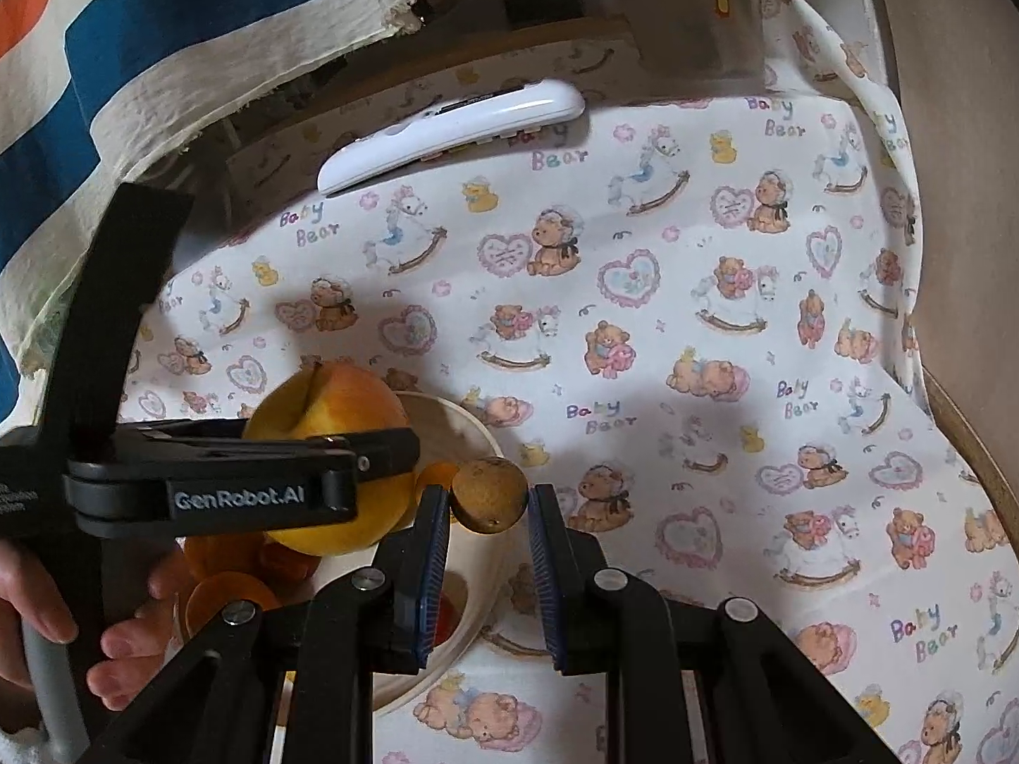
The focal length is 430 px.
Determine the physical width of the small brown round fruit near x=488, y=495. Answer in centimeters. 2 cm.
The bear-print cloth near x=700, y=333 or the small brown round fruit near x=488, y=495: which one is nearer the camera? The small brown round fruit.
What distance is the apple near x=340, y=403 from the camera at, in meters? 0.17 m.
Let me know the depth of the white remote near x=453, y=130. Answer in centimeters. 17 cm.
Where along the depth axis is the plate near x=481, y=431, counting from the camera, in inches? 8 in.
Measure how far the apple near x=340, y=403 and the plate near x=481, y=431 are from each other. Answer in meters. 0.07 m.
